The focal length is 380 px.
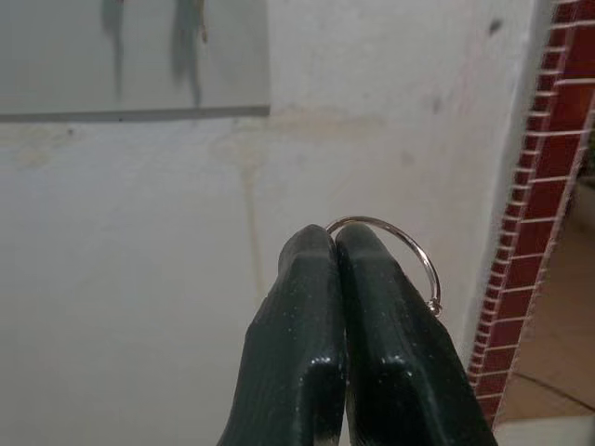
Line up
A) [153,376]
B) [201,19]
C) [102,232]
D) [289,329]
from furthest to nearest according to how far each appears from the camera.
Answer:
1. [153,376]
2. [102,232]
3. [201,19]
4. [289,329]

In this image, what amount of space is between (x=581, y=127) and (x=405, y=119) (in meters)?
0.183

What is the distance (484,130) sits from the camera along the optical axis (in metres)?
0.384

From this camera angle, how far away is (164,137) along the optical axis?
353 millimetres

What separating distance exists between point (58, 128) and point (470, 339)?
546mm

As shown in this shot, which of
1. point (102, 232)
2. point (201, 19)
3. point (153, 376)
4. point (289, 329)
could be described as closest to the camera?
point (289, 329)

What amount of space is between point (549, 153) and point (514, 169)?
3.6 cm

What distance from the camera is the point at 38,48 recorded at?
0.309 m

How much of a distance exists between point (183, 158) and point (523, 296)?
1.435 ft

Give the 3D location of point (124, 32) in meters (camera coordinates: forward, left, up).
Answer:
(0.309, 0.139, 0.153)

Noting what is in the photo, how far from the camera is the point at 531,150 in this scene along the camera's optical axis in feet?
1.294

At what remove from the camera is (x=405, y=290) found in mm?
69

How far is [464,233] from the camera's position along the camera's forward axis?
0.437 metres

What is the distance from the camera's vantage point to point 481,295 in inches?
18.94

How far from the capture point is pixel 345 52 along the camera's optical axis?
0.337 metres

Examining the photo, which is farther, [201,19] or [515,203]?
[515,203]

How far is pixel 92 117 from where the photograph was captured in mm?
339

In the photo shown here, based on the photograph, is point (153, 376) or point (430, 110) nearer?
point (430, 110)

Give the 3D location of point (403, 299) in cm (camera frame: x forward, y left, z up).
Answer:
(6.6, -1.9, -1.4)

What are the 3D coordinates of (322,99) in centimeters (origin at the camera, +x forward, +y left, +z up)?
(35.3, -2.6, 11.2)

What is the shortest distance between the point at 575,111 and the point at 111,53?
1.436 ft
